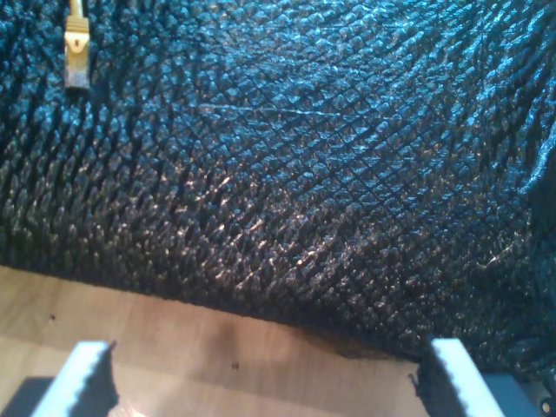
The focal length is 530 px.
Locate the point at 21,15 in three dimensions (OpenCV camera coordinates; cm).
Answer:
(-13.9, -10.7, 28.8)

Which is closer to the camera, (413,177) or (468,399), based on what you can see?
(468,399)

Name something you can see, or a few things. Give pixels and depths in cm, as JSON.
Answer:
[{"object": "plug", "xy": [76, 54], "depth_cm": 27.2}]

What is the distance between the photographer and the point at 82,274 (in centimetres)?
24.5

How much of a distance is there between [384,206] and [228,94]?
10.0 cm

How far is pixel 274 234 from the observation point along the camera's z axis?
0.248 metres

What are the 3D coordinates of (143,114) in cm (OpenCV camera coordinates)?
(-6.8, -4.9, 26.8)

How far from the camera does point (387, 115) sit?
0.282 m

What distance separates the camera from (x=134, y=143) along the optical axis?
0.851ft

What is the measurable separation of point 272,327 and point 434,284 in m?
0.121

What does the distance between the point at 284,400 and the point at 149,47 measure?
0.217m

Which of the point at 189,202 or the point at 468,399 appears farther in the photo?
the point at 189,202

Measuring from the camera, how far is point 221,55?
0.288 meters

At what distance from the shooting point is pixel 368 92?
0.943 feet

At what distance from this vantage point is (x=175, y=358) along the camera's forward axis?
1.057 ft

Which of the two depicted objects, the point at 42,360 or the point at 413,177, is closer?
the point at 413,177

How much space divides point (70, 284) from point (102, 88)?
0.129 m

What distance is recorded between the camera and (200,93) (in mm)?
276
